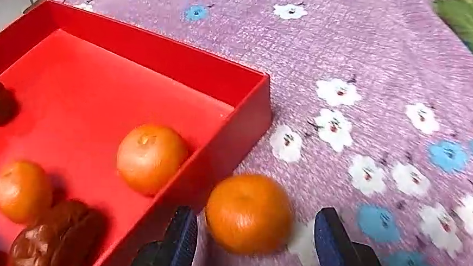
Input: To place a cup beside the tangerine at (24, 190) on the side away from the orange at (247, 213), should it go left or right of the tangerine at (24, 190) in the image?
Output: Left
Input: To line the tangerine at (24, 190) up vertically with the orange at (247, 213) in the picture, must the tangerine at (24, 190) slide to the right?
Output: Yes
